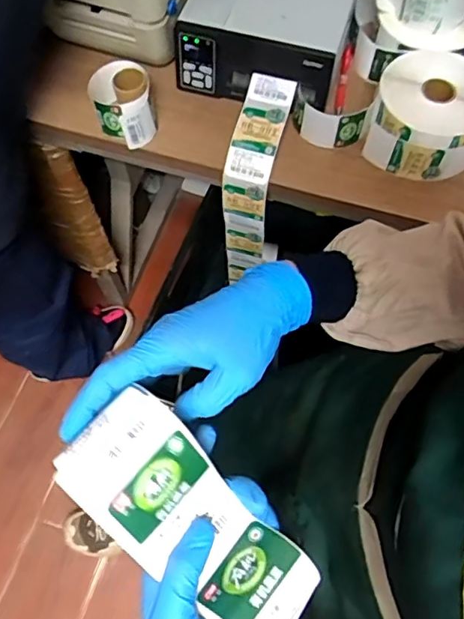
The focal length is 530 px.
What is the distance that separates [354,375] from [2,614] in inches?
43.20

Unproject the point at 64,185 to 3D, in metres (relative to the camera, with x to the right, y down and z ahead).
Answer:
(-0.298, -0.224, 0.946)

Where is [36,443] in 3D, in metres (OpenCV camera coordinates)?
(-0.526, 0.359, 1.453)

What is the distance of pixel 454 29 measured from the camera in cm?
70.2

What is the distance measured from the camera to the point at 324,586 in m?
0.516

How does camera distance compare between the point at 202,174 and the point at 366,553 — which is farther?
the point at 202,174

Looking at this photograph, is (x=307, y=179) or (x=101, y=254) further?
(x=101, y=254)

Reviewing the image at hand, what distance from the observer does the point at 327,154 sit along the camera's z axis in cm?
72.5

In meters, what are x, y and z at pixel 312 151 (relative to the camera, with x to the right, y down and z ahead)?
(0.112, -0.221, 0.722)

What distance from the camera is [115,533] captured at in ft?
1.006

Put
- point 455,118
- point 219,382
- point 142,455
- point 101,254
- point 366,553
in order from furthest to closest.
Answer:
1. point 101,254
2. point 455,118
3. point 366,553
4. point 219,382
5. point 142,455

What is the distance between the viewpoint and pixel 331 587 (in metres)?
0.512

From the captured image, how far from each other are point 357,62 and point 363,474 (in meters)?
0.607

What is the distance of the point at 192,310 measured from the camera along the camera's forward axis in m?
0.370

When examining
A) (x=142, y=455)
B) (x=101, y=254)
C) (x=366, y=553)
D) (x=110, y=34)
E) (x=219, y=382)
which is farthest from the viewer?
(x=101, y=254)

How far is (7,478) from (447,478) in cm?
137.3

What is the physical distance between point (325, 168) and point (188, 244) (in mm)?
658

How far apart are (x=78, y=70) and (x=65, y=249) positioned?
0.463 m

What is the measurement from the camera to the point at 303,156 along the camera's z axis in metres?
0.717

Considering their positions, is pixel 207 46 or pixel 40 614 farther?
pixel 40 614

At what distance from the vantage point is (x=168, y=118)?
2.497ft

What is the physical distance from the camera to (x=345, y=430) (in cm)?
54.1

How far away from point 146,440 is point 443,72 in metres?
0.633
